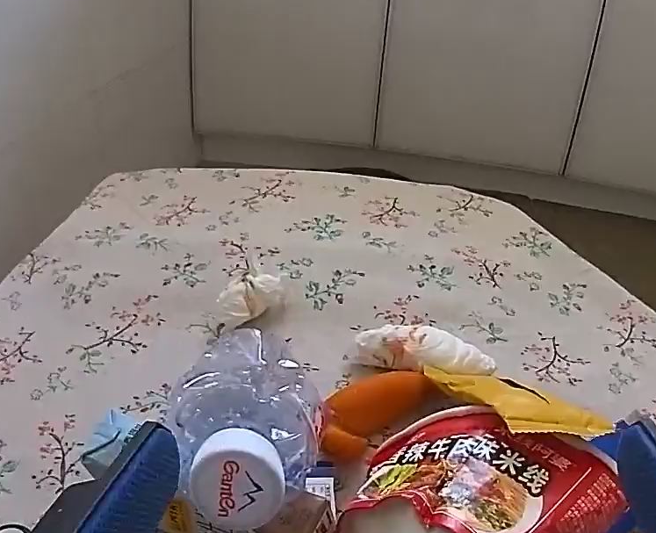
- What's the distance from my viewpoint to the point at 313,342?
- 386 mm
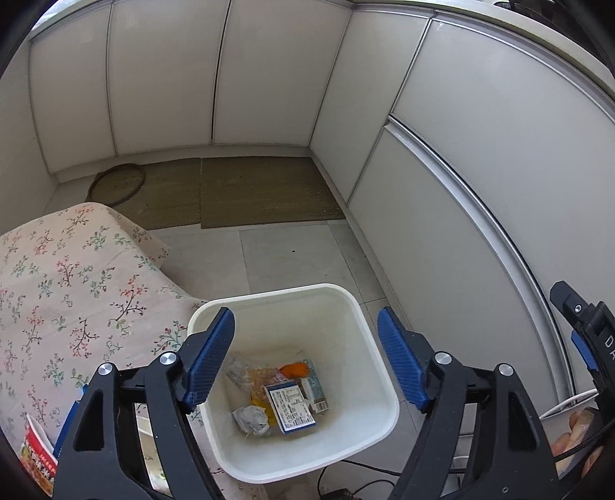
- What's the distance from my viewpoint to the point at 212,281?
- 574 mm
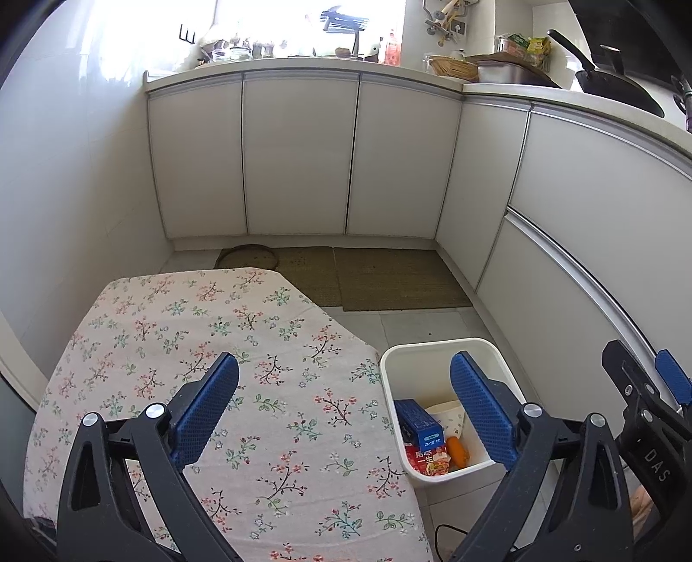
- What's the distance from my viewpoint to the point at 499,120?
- 618 mm
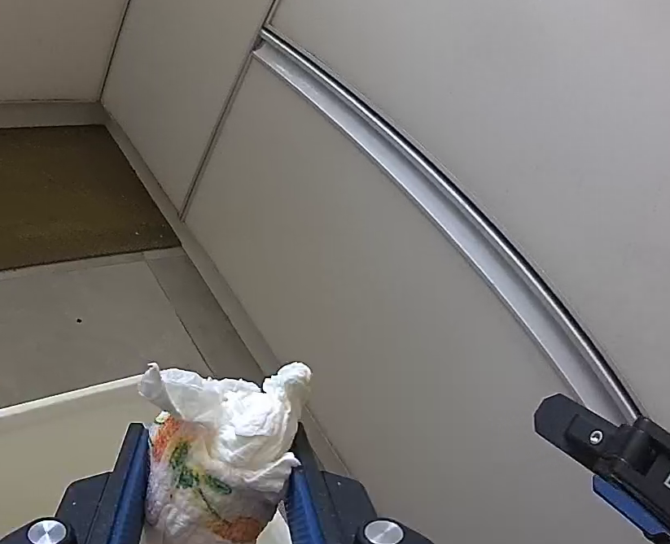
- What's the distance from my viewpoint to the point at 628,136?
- 340 mm
